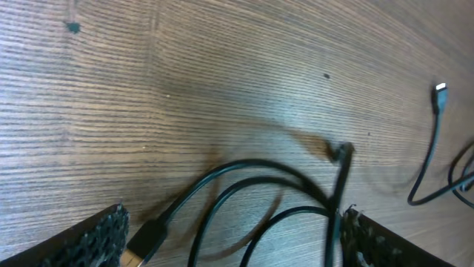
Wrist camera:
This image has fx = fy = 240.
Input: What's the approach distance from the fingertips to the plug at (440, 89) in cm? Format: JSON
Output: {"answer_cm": 23.9}
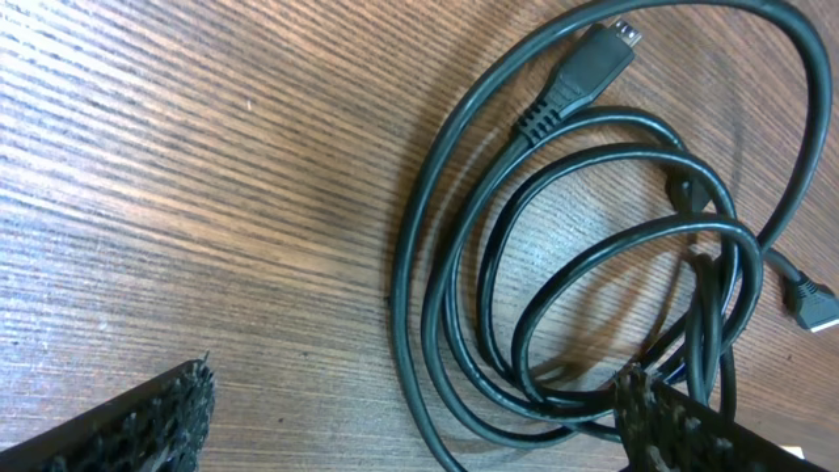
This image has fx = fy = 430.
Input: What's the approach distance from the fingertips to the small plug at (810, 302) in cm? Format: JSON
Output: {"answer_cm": 11.9}
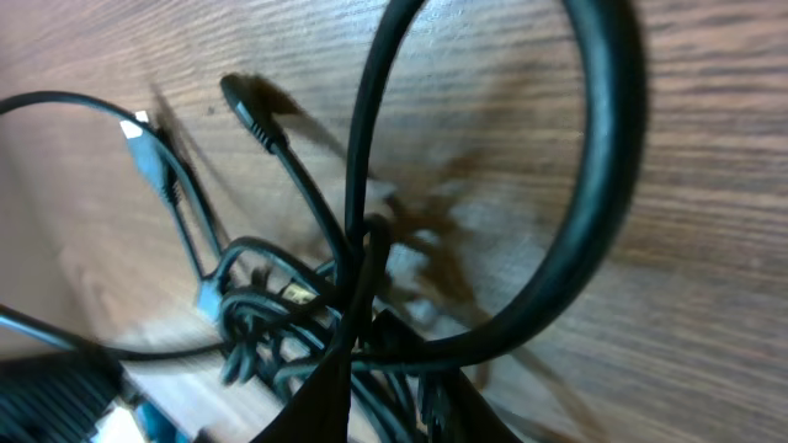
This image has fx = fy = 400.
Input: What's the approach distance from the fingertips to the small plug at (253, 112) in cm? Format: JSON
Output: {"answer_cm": 7.3}
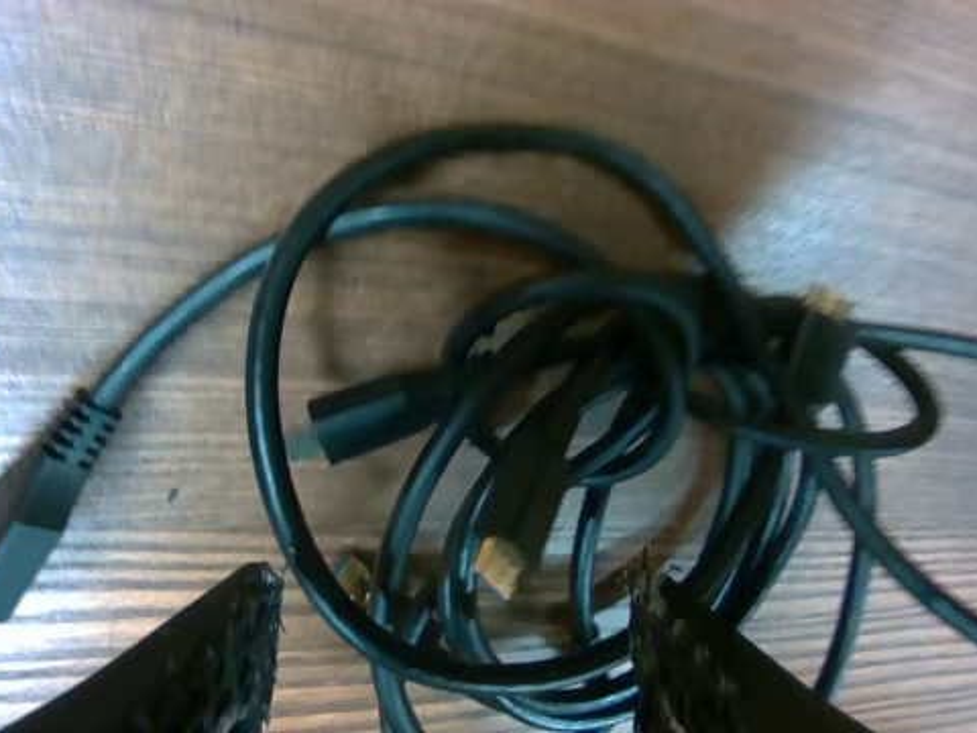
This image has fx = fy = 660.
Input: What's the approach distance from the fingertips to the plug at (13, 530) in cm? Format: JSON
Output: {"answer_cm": 2.2}
